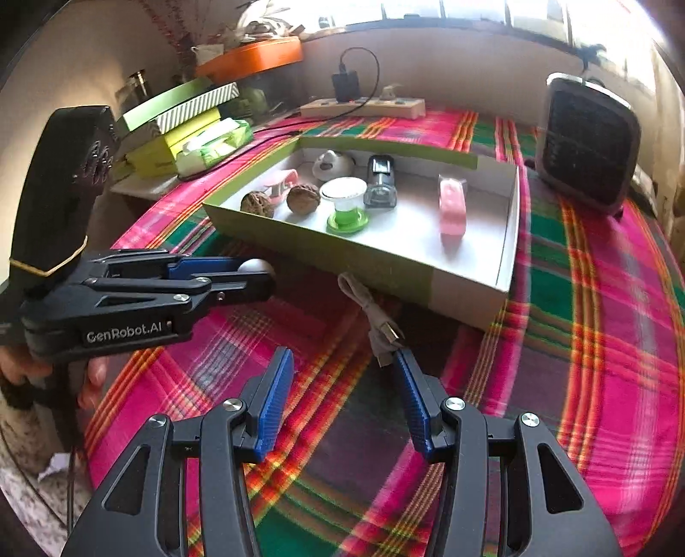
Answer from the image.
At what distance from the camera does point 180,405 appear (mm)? 129mm
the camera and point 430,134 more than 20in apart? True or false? false
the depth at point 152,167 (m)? 0.459m
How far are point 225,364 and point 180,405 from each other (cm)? 4.2cm
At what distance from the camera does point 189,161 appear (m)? 0.356m
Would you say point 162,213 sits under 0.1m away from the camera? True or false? false
